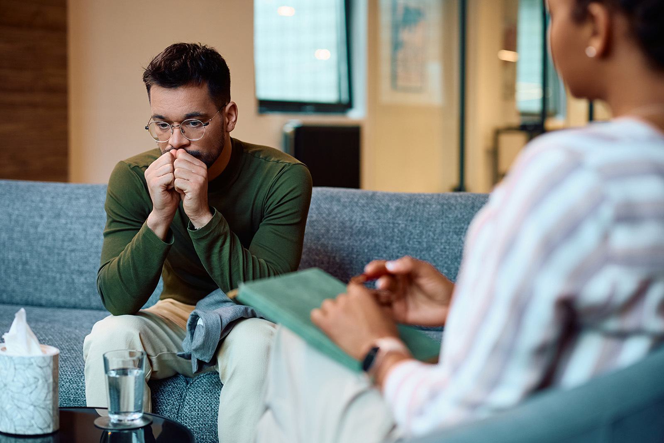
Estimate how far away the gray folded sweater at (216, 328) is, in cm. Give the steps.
Edges: (192, 373), (256, 312)
Actual span ≈ 18.6 cm
Span in the image = √((256 − 192)² + (373 − 312)²) = 88 px
Focal length ≈ 720 px
Distance = focal length × actual span ÷ span in the image = 720 × 18.6 ÷ 88 = 152.2 cm
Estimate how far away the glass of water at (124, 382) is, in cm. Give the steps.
Edges: (124, 349), (127, 422)
Actual span ≈ 11.7 cm
Span in the image = √((127 − 124)² + (422 − 349)²) = 73 px
Distance = focal length × actual span ÷ span in the image = 720 × 11.7 ÷ 73 = 115.4 cm
